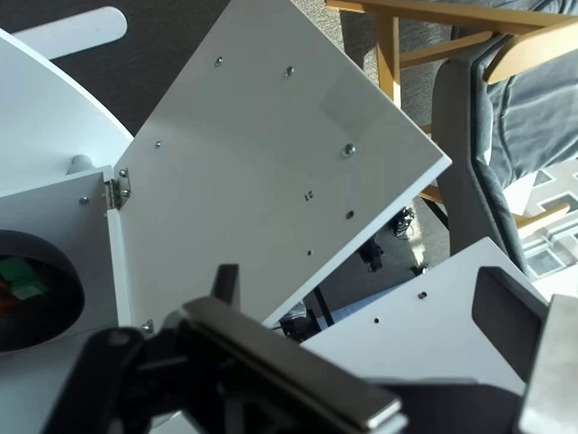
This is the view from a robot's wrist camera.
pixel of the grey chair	521,108
